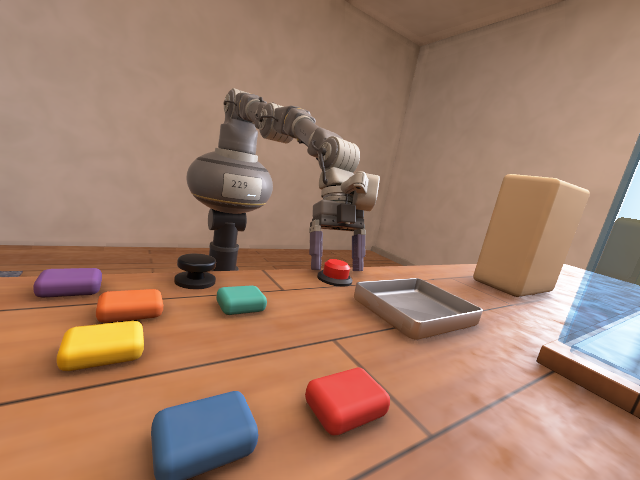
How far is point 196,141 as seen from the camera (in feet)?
10.52

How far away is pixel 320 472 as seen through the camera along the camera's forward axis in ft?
0.62

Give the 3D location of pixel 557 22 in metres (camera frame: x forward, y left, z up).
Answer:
(2.999, -2.423, 2.219)

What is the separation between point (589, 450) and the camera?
9.80 inches

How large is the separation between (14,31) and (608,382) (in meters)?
3.83

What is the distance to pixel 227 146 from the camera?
1.09 m

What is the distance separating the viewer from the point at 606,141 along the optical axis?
2.66 meters

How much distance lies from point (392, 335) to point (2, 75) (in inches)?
141.38

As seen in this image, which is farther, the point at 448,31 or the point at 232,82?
the point at 448,31

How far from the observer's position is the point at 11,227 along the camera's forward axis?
8.618 ft

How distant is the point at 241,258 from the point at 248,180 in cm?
248.3

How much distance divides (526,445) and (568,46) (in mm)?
4098

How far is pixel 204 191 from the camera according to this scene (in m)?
1.07

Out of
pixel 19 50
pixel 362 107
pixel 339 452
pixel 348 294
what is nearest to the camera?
pixel 339 452

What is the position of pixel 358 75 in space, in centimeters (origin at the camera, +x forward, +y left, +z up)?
(401.4, -52.6, 224.7)

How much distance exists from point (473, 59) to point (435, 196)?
5.758 feet

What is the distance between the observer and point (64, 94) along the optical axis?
2567mm

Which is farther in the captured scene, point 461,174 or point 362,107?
point 362,107

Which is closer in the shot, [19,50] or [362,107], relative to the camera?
[19,50]

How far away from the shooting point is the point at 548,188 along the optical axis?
592mm

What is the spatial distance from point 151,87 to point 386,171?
3.34 meters

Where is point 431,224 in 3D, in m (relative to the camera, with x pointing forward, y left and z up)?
(4.169, -1.582, 0.220)

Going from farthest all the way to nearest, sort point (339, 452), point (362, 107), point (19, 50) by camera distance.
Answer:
point (362, 107) → point (19, 50) → point (339, 452)
